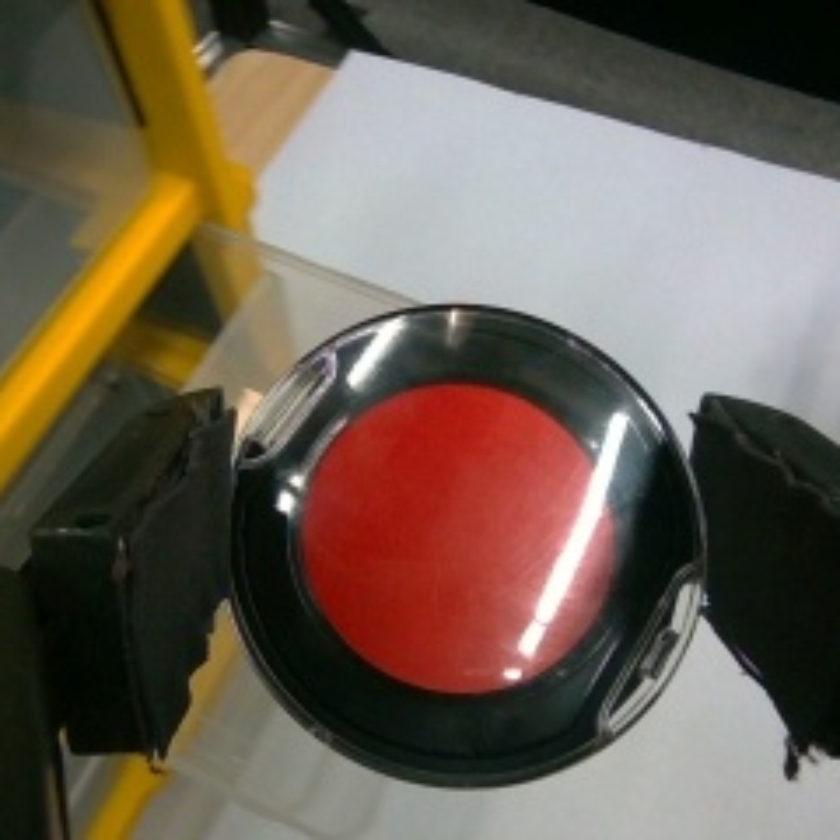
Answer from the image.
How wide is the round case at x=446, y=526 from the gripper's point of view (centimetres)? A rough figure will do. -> Around 5 cm, I'd say.
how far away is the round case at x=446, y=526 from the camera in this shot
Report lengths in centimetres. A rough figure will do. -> I'd estimate 9 cm.
